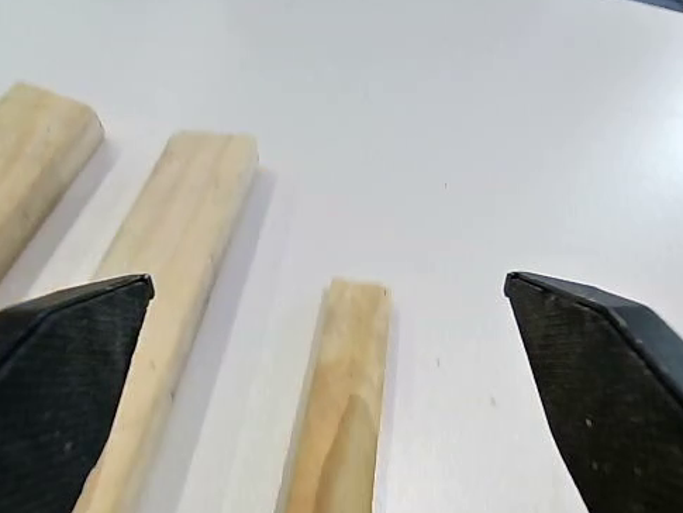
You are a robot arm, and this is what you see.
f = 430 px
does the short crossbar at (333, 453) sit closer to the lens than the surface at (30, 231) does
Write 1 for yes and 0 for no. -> 1
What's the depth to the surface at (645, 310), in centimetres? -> The depth is 7.1 cm.
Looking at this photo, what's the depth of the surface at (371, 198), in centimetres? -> Approximately 21.7 cm.
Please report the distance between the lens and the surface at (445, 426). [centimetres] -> 15.5 cm.
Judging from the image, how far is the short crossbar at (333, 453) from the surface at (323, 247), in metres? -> Straight line: 0.092 m.
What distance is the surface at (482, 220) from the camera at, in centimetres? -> 22.0 cm.
